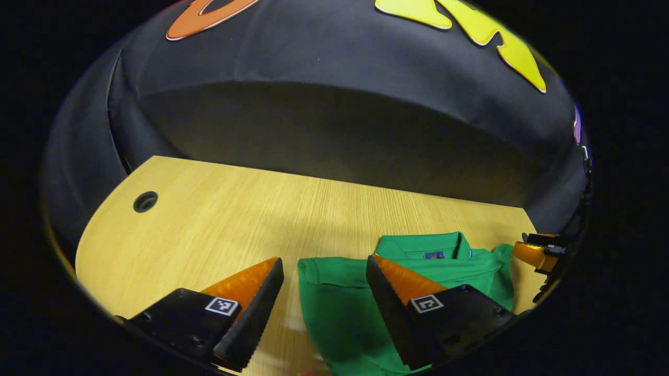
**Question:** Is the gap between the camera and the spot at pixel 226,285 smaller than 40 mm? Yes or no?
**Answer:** no

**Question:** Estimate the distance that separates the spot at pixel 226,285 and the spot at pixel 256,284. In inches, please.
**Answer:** Estimated: 0.9 in.

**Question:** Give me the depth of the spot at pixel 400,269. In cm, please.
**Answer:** Looks like 11.3 cm.

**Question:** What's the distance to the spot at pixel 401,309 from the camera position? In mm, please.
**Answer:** It's 66 mm away.

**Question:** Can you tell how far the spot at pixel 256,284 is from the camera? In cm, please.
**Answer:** The spot at pixel 256,284 sits about 8.8 cm away.

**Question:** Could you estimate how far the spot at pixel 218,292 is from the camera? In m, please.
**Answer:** Roughly 0.066 m.

